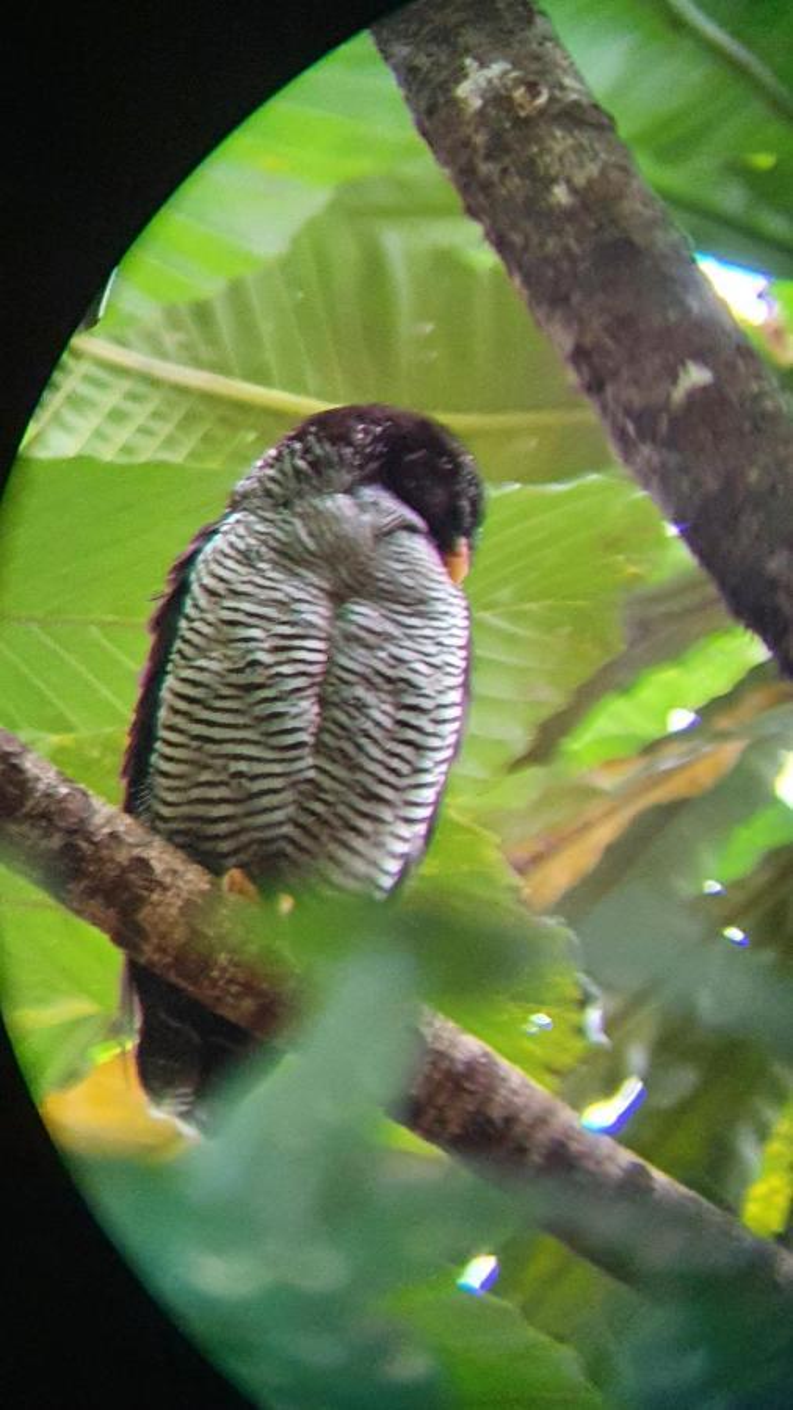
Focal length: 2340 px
The depth of the yellow dried leaf located at (611, 821) is 146 centimetres.
